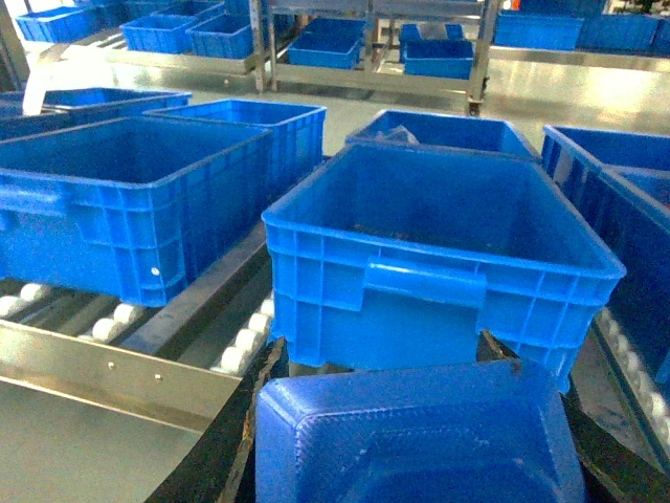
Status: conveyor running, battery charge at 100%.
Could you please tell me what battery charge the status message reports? It reports 100%.
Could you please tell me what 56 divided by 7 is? It is 8.
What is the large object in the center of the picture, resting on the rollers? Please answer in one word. Bin
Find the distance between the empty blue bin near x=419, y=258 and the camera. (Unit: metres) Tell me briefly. About 0.355 metres from the camera.
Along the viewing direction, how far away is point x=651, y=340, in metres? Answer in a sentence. The camera is 0.494 metres from point x=651, y=340.
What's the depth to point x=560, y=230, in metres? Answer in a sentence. I'd say 0.491 metres.
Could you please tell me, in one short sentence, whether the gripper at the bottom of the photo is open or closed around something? The gripper appears to be closed around a blue object.
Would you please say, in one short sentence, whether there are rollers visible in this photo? Yes, there are white rollers visible in the photo.
